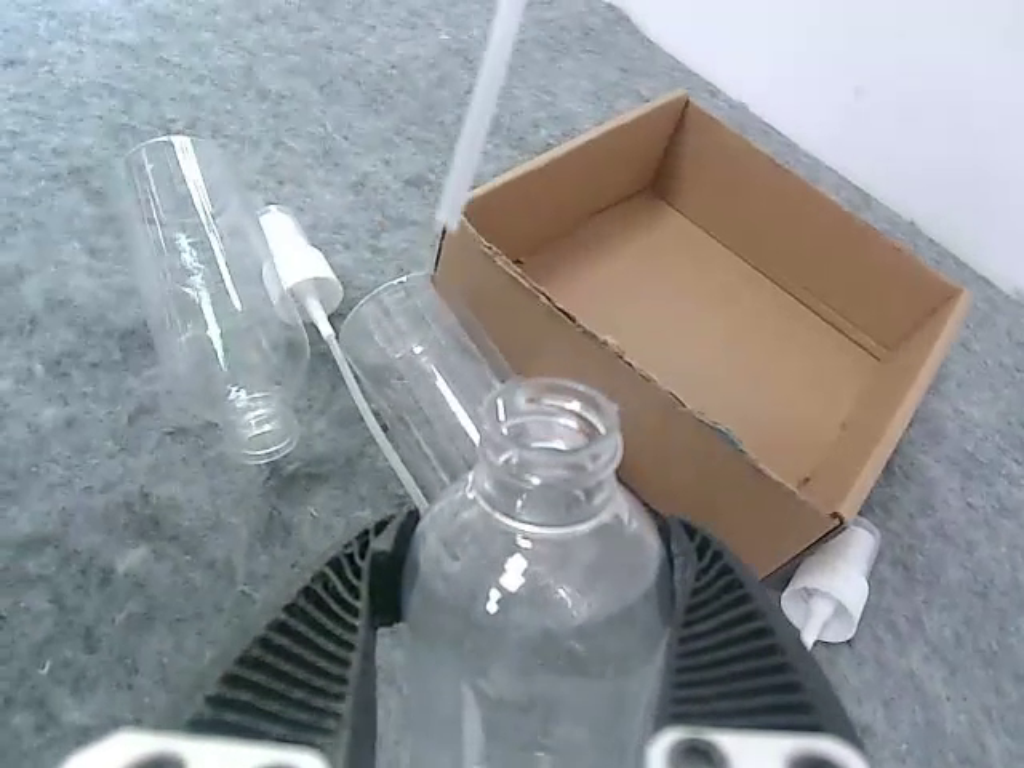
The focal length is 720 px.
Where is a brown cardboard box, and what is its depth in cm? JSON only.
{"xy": [720, 304], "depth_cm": 33.5}
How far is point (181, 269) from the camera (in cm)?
23.7
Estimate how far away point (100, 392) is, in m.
0.22
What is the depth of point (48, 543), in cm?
19.4
